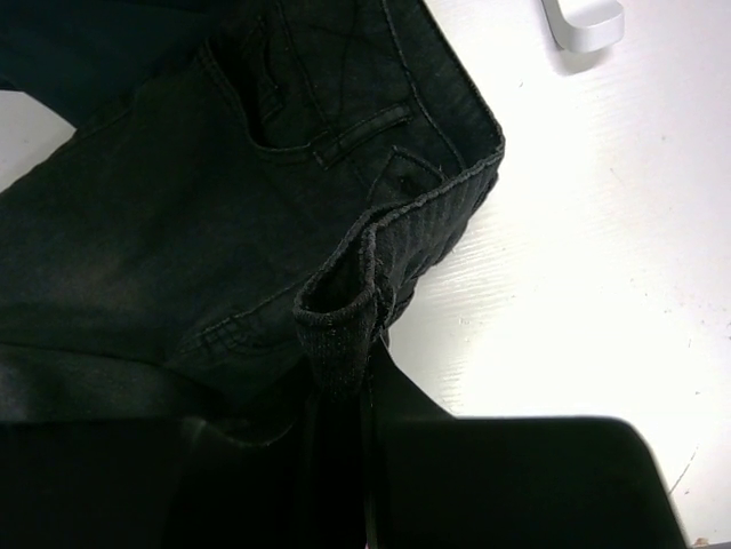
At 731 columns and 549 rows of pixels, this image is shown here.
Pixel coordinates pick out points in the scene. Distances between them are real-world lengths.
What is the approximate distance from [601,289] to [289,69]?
0.769ft

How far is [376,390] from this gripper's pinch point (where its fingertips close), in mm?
58

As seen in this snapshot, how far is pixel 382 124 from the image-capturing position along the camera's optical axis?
26.6 cm

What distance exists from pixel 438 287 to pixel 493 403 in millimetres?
85

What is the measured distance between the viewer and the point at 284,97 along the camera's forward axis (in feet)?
0.895

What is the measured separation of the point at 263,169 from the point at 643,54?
238 millimetres

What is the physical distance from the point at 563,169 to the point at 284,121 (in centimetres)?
17.3

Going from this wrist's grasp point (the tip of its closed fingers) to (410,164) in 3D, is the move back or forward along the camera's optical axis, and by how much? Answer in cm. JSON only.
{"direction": "forward", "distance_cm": 11.6}

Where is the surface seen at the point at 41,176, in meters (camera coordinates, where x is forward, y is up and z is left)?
(0.292, 0.066, 0.214)

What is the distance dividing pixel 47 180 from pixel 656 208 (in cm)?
38.7

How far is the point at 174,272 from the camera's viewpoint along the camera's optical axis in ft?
0.962

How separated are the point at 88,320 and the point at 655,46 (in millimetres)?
395

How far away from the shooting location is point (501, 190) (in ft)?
0.916

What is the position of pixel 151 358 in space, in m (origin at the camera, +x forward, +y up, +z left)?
(0.304, -0.055, 0.147)

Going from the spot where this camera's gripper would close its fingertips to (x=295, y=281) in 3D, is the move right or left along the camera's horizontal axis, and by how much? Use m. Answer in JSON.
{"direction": "left", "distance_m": 0.040}

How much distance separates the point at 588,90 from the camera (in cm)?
26.8

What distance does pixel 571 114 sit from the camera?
271 millimetres

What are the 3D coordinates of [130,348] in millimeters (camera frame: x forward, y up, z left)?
(303, -48, 160)

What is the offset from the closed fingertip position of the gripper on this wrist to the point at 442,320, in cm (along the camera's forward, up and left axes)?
(14.3, -0.8, -5.3)

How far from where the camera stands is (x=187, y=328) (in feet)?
0.974

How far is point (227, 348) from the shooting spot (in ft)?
0.960

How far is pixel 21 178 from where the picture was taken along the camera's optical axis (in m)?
0.293
